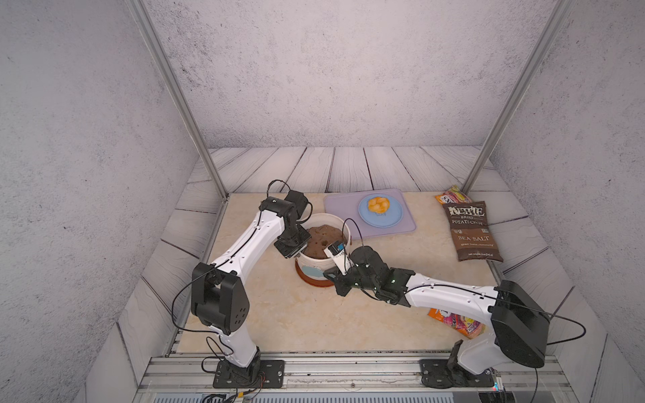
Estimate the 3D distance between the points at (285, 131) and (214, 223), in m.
0.546
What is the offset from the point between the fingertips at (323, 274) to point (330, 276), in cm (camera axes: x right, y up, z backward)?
2.2, -0.4, 1.1
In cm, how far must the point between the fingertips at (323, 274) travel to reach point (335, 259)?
10.8
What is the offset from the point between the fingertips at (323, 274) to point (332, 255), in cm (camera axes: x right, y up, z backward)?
2.6, 7.4, 8.2
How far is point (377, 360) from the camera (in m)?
0.779
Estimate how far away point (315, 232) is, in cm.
94.9
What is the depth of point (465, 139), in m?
1.054
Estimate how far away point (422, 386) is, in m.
0.722
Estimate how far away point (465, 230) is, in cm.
106.2
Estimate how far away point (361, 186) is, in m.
1.245
